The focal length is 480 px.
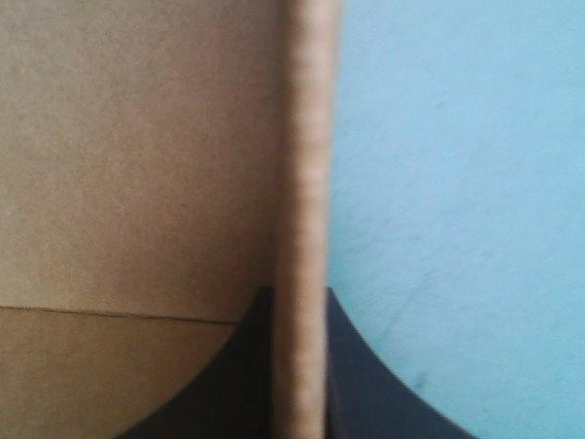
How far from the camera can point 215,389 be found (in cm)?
7.6

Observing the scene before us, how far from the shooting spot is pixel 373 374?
3.23 inches

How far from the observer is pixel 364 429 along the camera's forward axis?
66 millimetres

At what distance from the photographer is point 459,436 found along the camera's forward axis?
0.064m

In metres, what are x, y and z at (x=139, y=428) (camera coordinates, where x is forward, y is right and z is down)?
(0.065, -0.020, 0.027)

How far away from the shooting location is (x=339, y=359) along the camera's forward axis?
86mm

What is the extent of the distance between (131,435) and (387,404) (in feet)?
0.117

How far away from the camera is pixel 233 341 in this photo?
3.64 inches

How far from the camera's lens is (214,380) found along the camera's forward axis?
7.9 centimetres

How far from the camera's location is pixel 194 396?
74 mm

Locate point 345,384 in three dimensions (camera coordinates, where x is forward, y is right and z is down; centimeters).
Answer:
(7.9, 0.8, 2.6)

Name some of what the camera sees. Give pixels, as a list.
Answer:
- side wall (302, 180)
